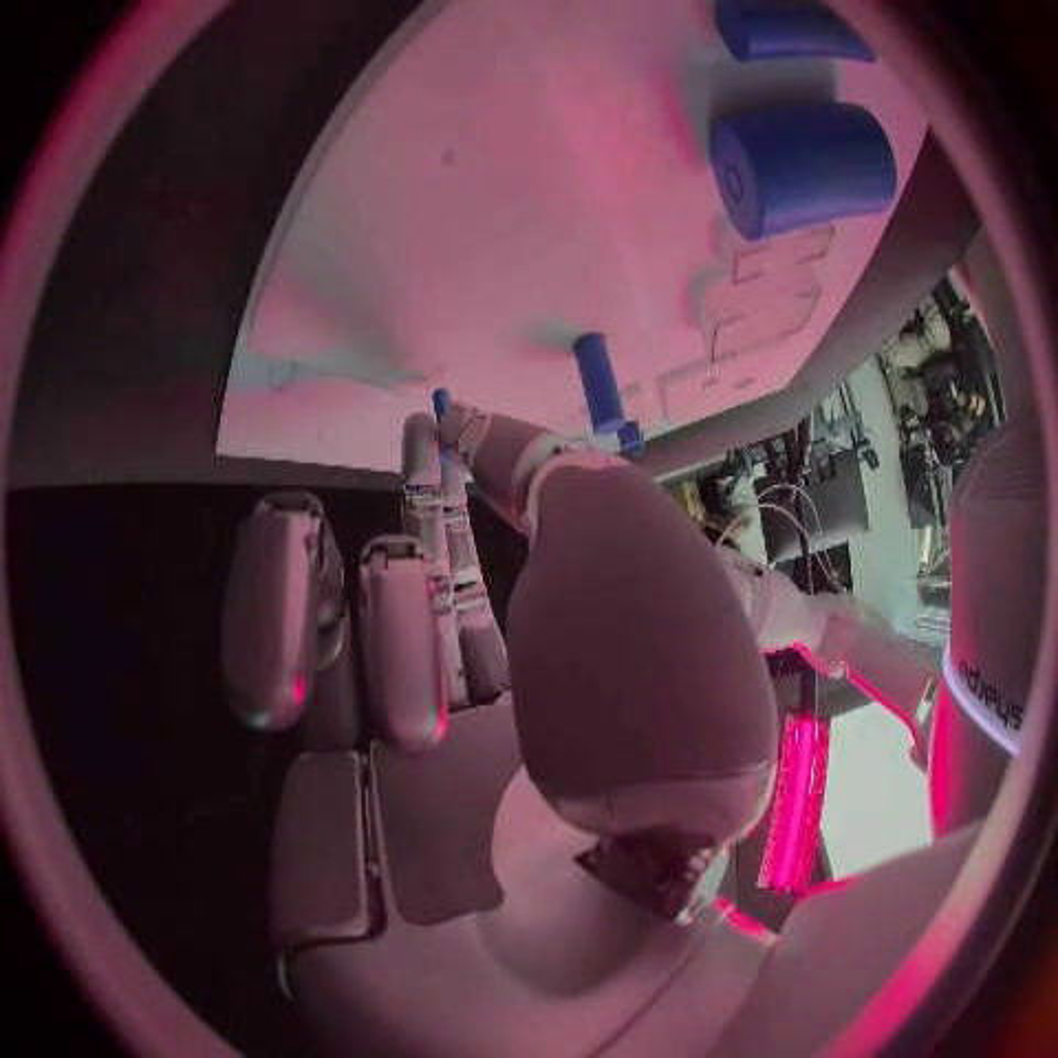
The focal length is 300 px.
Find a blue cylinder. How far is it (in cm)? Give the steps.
Location: (596, 373)
Endpoints: (587, 333), (611, 432)
Size in pixels = √((611 − 587)² + (432 − 333)²) = 102 px
Real size ≈ 4.2 cm
Depth = focal length × real size / size in pixels = 300 × 4.2 / 102 = 12.4 cm
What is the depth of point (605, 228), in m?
0.09
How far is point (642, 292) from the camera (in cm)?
11.8
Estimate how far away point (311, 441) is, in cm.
16.7
